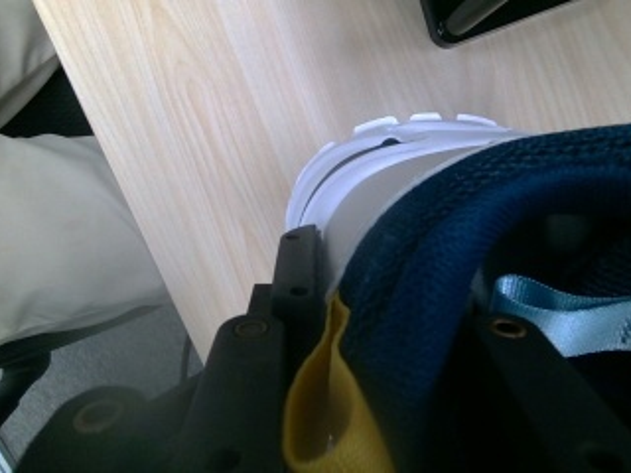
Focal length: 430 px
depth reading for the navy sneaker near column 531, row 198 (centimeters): 7.8
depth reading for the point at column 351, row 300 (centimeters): 8.1
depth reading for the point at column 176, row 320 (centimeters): 101.2
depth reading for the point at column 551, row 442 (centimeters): 5.0
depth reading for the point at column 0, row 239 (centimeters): 36.4
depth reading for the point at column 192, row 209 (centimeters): 29.7
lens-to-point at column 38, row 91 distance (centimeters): 45.5
